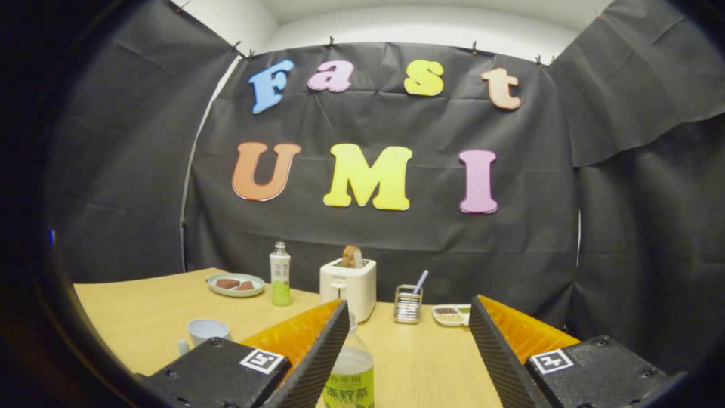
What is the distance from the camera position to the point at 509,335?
0.268 feet

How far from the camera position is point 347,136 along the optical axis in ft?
3.06

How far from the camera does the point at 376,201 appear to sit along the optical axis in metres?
0.87

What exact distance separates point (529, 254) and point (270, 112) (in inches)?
50.37

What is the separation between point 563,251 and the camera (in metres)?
0.64

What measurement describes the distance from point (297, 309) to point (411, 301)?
0.33 metres

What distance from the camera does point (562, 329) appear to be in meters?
0.56

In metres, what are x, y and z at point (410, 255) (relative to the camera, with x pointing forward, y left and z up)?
(0.815, -0.161, -0.203)

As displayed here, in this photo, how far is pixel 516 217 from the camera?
2.440 feet

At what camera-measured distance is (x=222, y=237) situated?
92.6cm

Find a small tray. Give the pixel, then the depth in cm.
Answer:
[451,315], 55.2 cm

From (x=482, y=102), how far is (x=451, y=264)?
0.76 metres

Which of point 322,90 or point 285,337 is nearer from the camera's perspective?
point 285,337

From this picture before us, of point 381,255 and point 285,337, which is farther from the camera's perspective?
point 381,255

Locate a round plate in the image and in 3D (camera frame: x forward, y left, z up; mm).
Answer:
(236, 284), at (705, 446, -304)

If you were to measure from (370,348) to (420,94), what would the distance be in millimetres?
1016

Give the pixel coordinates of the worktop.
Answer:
(149, 313)

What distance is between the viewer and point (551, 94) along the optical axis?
745mm

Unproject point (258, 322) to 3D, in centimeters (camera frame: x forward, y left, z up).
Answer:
(49.3, 27.6, -32.6)

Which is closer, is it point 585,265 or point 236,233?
point 585,265
